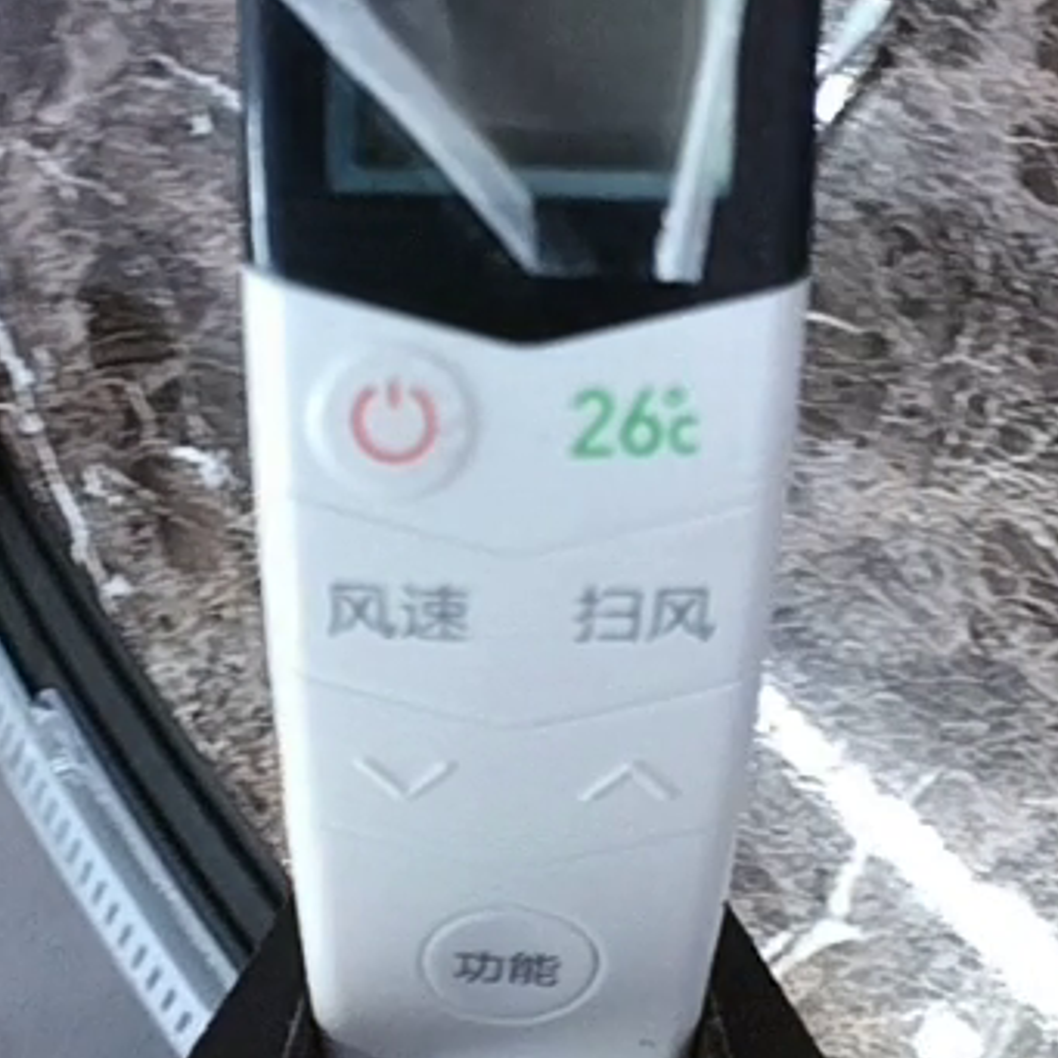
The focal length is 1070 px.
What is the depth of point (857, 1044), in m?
0.209
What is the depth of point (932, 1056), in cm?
19.8
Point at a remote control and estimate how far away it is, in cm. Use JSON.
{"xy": [529, 1], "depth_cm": 4.5}
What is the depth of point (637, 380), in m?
0.049
